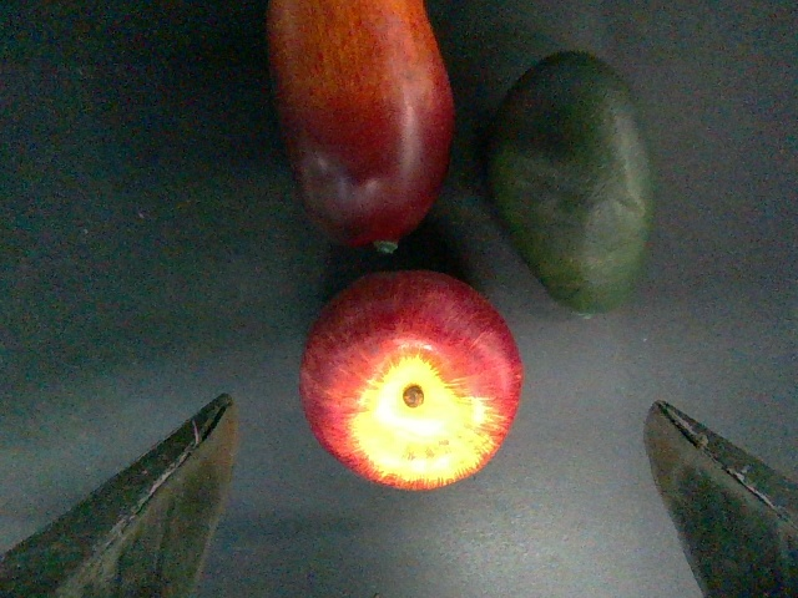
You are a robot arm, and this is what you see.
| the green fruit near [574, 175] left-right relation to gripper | Right. |
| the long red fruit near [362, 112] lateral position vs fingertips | Left by 20 mm. |
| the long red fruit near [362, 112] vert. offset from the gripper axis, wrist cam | Up by 44 mm. |
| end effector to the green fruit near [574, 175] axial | 87 mm. |
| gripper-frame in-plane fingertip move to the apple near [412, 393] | Left by 4 mm, down by 29 mm. |
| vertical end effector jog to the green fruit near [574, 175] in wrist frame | Up by 25 mm. |
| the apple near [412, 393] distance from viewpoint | 151 mm. |
